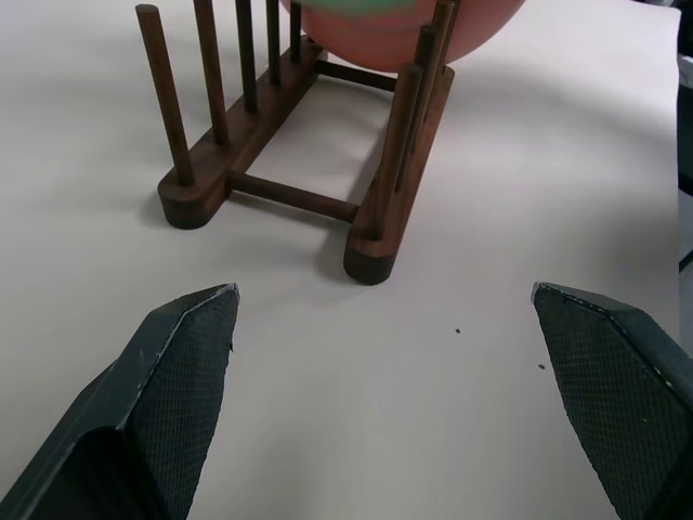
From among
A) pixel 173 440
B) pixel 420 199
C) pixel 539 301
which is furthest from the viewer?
pixel 420 199

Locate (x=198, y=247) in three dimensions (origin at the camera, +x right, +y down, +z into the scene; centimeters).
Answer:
(-6.9, -0.7, 20.2)

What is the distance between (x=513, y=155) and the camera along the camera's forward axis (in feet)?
0.921

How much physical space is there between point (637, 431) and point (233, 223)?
185mm

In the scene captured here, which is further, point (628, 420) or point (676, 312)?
point (676, 312)

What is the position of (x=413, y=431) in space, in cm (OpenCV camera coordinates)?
(2.4, 6.0, 15.2)

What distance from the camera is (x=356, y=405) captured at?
0.157m

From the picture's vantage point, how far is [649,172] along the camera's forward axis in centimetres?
29.0

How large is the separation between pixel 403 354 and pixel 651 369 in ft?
0.381

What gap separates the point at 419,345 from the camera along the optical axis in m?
0.179

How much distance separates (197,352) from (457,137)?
254 mm

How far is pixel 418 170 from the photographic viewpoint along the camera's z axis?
0.235m

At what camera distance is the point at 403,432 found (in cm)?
15.2

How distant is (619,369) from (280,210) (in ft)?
0.585

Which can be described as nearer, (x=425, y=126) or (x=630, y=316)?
(x=630, y=316)

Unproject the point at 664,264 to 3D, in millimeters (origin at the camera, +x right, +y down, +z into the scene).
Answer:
(170, 2, 228)

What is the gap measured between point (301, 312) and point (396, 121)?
8.6cm

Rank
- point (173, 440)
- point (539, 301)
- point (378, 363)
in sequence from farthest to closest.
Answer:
point (378, 363)
point (539, 301)
point (173, 440)

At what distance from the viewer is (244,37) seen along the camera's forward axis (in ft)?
0.718

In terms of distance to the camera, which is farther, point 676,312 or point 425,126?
point 425,126

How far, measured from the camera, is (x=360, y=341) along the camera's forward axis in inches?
6.97

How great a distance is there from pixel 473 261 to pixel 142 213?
0.543 ft

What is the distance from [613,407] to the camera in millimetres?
72
